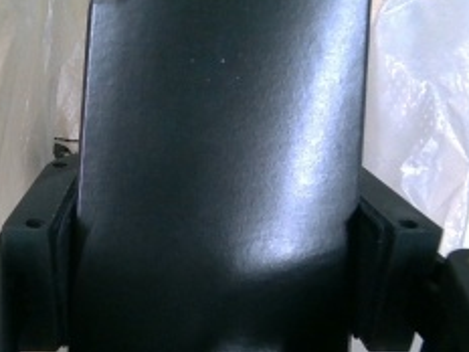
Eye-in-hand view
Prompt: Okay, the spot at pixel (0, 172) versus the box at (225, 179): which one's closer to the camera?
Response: It looks like the box at (225, 179) is nearer.

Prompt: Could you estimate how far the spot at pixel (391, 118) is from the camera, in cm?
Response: Looks like 14.0 centimeters.

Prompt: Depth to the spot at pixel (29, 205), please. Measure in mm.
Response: 80 millimeters or so.

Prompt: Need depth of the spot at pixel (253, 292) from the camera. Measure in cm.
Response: The camera is 8.7 centimeters from the spot at pixel (253, 292).

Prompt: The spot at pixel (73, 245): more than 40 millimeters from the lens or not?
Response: yes

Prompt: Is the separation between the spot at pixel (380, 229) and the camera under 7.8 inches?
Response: yes

